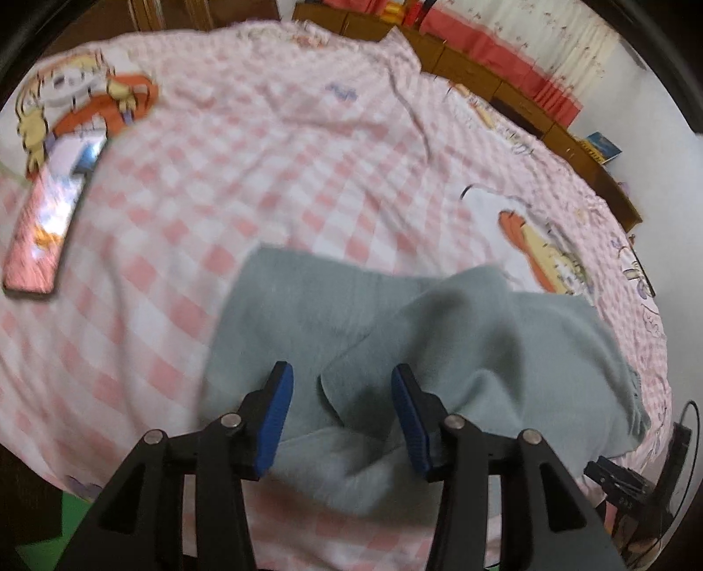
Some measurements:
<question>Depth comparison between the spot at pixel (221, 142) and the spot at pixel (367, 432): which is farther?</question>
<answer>the spot at pixel (221, 142)</answer>
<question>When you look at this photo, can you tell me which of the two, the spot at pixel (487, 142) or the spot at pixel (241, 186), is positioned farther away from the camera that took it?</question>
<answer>the spot at pixel (487, 142)</answer>
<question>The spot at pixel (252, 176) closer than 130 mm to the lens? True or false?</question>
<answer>false</answer>
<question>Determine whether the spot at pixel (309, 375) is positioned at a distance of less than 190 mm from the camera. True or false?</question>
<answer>true</answer>
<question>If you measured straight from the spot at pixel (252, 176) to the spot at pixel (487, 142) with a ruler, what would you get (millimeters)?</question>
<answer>495 mm</answer>
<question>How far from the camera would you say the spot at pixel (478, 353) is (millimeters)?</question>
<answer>122 mm</answer>
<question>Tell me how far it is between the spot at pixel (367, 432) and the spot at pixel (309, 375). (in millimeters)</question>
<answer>41 mm</answer>
